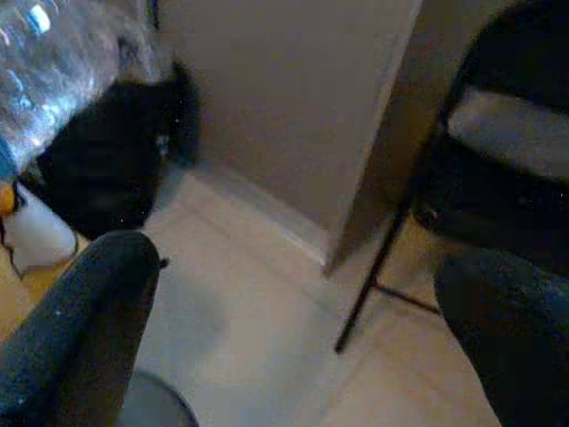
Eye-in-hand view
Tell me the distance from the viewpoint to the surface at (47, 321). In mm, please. 63 millimetres, roughly.
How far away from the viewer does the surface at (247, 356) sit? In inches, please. The surface at (247, 356) sits about 33.6 inches away.
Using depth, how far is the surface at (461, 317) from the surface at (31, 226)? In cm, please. Close to 45.4 centimetres.
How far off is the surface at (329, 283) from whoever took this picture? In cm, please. 98.4 centimetres from the camera.
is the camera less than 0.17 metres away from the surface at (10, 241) nope
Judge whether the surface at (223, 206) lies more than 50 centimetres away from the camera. yep
